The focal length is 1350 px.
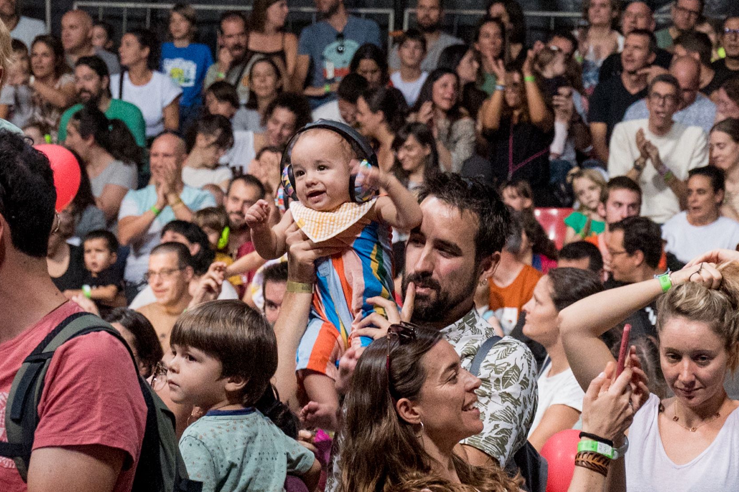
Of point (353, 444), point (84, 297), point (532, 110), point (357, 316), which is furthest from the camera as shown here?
point (532, 110)

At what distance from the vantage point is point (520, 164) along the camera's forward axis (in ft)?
30.6

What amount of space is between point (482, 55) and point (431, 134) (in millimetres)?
1753

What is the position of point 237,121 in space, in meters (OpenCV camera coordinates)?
(-0.99, -0.93, 10.07)

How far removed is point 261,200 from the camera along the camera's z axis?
3.96m

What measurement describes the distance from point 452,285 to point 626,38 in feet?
22.1

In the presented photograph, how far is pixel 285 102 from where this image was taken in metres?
9.35

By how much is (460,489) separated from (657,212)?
20.8 ft

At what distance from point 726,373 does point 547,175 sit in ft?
18.2

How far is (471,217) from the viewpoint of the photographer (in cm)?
353

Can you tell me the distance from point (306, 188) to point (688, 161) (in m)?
5.40

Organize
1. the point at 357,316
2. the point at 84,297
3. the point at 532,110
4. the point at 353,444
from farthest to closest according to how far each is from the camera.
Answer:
the point at 532,110 → the point at 84,297 → the point at 357,316 → the point at 353,444

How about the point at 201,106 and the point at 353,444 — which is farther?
the point at 201,106

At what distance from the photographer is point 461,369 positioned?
295 centimetres

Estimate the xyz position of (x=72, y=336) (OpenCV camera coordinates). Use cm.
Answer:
(-50, 15, 226)

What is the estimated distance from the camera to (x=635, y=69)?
9696mm

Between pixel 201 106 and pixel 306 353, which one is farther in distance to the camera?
pixel 201 106

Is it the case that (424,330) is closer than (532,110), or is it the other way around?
(424,330)

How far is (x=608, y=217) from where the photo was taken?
26.9 feet

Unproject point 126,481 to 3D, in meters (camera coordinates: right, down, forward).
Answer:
(-0.42, 0.41, 2.30)

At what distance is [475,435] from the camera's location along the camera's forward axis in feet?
10.2

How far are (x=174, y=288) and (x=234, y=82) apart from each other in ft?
13.2

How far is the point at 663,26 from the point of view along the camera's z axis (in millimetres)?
11594
